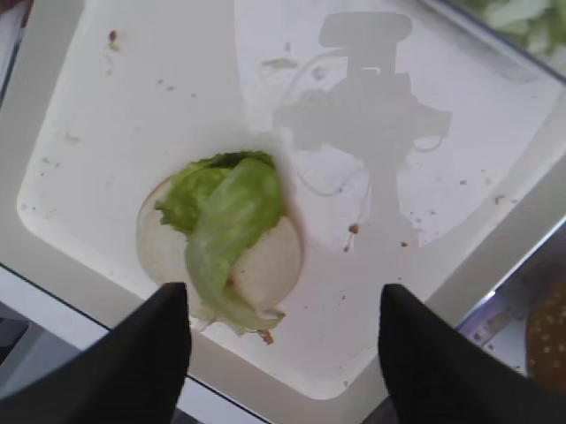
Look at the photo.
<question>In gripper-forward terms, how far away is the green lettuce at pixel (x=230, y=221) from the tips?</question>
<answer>approx. 8.9 centimeters</answer>
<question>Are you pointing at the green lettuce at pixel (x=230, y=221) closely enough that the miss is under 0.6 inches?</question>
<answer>no</answer>
